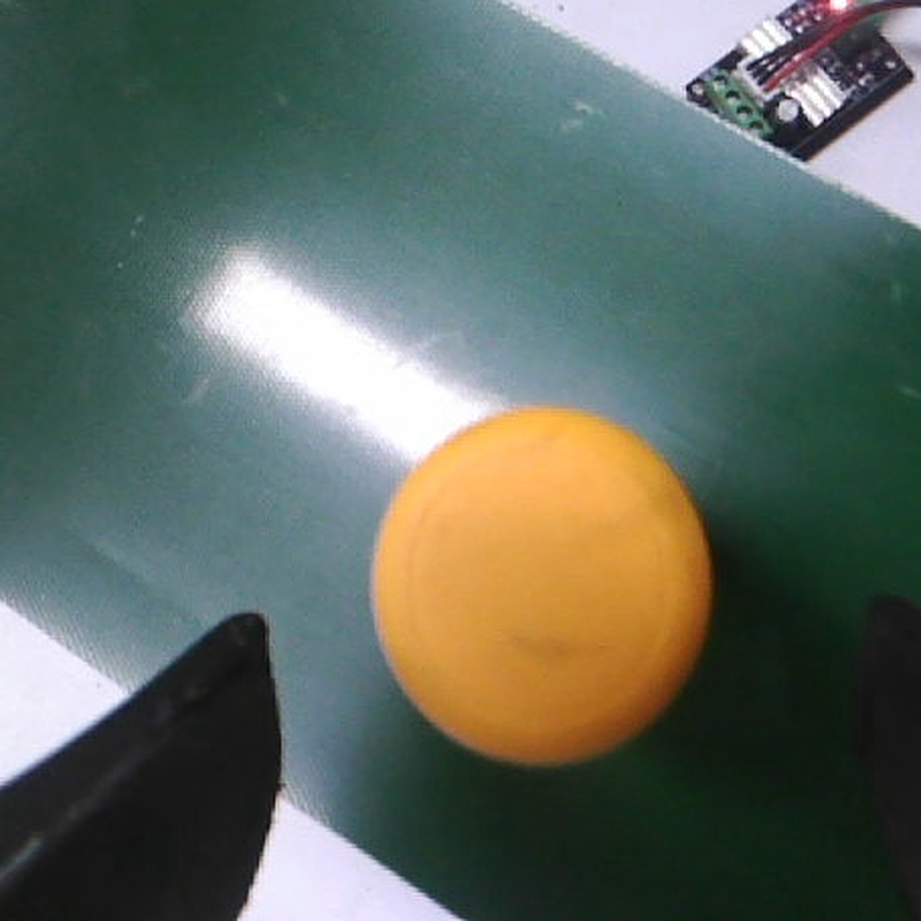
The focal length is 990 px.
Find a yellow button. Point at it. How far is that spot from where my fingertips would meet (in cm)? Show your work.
Where the fingertips would meet: at (586, 685), depth ≈ 11.7 cm
Yellow button: at (541, 565), depth ≈ 11.9 cm
Ahead = object depth − fingertip depth = 11.9 − 11.7 = 0.2 cm
Right of the fingertips ≈ -0.5 cm
Down from the fingertips ≈ -1.3 cm
Distance = √(ahead² + right² + down²) = √(0.2² + (-0.5)² + (-1.3)²) = 1.4 cm
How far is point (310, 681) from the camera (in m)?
0.18
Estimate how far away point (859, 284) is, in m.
0.18
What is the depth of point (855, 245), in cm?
18.4
